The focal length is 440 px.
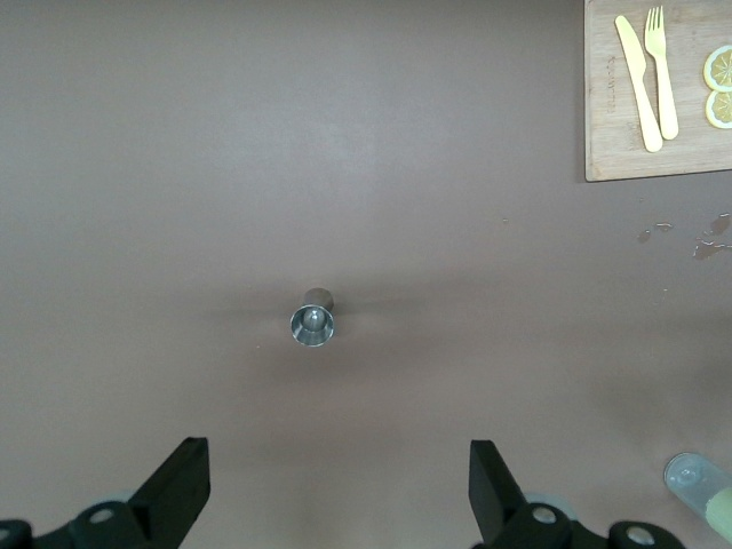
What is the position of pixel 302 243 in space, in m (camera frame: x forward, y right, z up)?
(0.582, -0.088, 0.048)

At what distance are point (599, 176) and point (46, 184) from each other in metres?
0.709

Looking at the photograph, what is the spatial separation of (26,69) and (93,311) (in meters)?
0.300

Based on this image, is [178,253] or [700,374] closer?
[178,253]

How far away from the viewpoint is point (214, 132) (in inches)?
21.59

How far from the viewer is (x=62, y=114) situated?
0.533 metres

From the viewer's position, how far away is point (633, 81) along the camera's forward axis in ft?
1.801

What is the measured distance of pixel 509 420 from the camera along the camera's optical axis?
0.652 metres

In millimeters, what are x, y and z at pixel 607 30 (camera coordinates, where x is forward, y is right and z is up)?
(539, 293, 306)

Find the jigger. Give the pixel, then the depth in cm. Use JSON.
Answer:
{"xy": [312, 323], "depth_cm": 50.6}

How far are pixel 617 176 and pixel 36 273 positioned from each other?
2.516ft

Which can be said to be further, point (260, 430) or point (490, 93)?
point (260, 430)

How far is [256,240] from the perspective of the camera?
57.8 cm

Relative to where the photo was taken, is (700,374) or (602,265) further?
(700,374)

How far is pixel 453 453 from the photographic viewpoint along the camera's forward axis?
2.154 feet

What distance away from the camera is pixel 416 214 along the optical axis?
58.5cm

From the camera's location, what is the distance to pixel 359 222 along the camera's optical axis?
583 millimetres

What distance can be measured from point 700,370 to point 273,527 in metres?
0.681
